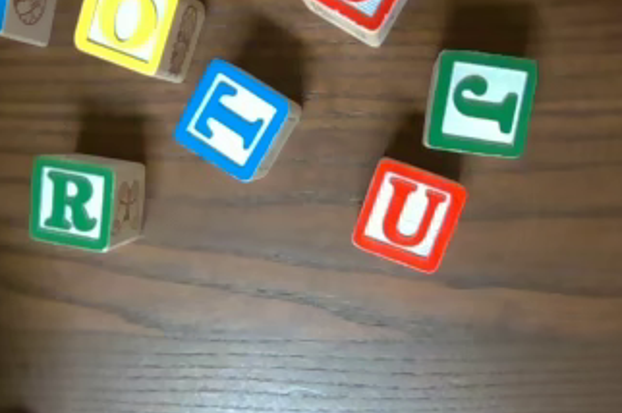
Does the green-lettered cube near column 483, row 83 have a width larger than 1.4 centimetres? Answer in JSON.
Answer: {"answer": true}
Move the green-lettered cube near column 483, row 83, not the camera: which way, horizontally, gets it centred in the image? Answer in JSON.
Answer: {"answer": "left"}
